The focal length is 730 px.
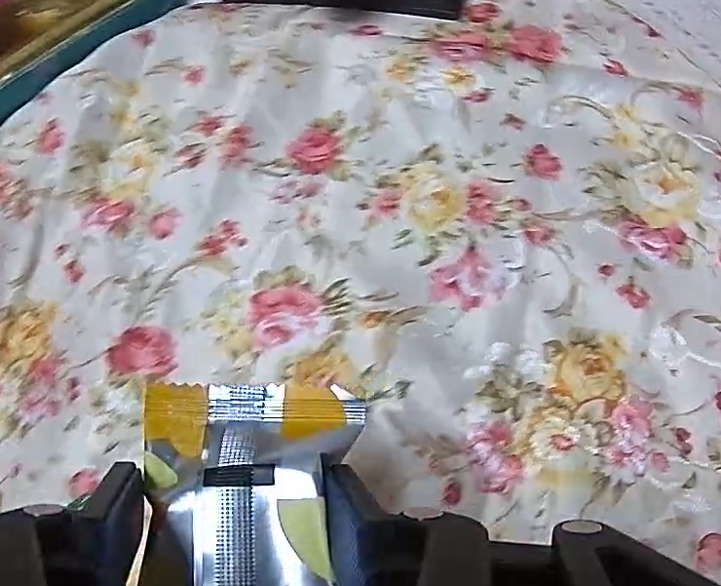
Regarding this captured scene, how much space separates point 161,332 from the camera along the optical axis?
26.8cm

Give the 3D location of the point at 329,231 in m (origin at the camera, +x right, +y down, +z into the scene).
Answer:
(-0.012, -0.024, 0.279)

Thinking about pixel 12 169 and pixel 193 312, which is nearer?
pixel 193 312

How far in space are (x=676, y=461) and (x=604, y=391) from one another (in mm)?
35

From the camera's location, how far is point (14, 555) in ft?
0.25

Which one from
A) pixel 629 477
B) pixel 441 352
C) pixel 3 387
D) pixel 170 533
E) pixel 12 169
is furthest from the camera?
pixel 12 169

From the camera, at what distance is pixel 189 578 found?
0.402ft

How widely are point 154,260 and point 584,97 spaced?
0.617 feet

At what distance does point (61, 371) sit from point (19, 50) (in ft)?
0.51

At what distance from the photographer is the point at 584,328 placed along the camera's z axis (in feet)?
0.80

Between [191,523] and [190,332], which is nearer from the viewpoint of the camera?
[191,523]

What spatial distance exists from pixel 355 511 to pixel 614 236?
0.18 metres

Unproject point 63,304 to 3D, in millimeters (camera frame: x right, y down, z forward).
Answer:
(-121, 5, 281)

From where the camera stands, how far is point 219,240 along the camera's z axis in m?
0.28

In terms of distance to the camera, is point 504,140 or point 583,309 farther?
point 504,140

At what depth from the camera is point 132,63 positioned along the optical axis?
1.032 ft

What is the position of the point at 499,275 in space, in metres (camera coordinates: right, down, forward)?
(0.050, -0.006, 0.258)

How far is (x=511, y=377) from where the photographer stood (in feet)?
0.79

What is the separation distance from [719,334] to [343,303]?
13.7 centimetres

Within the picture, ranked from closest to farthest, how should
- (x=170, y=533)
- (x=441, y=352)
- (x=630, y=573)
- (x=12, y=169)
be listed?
(x=630, y=573), (x=170, y=533), (x=441, y=352), (x=12, y=169)

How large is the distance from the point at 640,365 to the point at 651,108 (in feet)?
0.35

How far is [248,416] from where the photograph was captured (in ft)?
0.46

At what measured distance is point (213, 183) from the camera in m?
0.29
